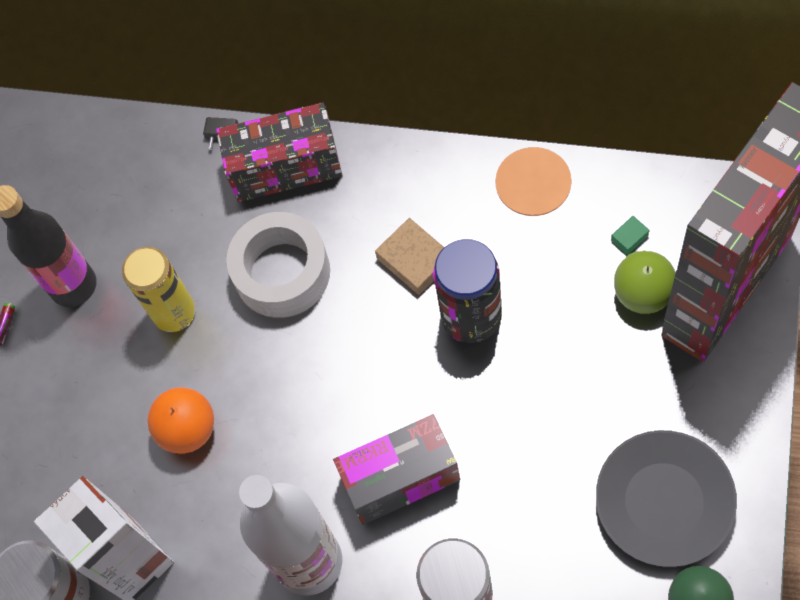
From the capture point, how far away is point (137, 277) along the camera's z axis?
58.10 inches

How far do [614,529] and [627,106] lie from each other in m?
0.627

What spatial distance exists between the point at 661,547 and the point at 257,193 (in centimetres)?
63.5

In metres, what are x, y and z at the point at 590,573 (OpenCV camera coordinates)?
(0.204, 0.293, 1.440)

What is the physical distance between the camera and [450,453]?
1433mm

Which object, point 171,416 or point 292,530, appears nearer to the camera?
point 292,530

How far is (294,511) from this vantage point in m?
1.267

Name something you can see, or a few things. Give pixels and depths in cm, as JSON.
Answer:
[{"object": "jar", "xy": [468, 290], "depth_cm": 142.5}, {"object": "box", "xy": [279, 152], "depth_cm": 158.9}]

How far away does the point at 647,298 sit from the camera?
58.94 inches

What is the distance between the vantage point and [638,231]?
1.570 m

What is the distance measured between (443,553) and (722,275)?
390 millimetres

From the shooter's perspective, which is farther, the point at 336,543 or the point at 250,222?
the point at 250,222

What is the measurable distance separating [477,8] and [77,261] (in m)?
0.571

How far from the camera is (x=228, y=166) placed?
1588mm

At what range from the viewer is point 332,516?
1.490 m

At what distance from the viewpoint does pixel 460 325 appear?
1.501m

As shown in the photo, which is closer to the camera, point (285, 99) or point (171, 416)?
point (171, 416)

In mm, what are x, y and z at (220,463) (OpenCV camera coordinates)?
(-203, 185, 1526)
